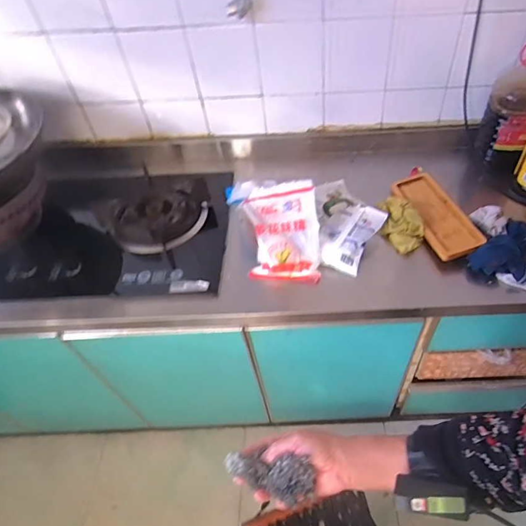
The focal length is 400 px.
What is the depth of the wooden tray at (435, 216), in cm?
93.2
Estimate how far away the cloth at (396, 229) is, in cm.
90.5
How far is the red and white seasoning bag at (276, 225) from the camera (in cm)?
83.2
